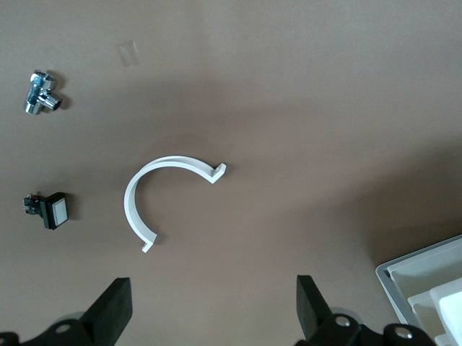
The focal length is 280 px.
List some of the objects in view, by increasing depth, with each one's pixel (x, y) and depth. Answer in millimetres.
- clear tape piece: [128, 51], 350 mm
- chrome metal pipe fitting: [40, 95], 362 mm
- white curved plastic part: [211, 174], 399 mm
- white plastic container: [414, 283], 442 mm

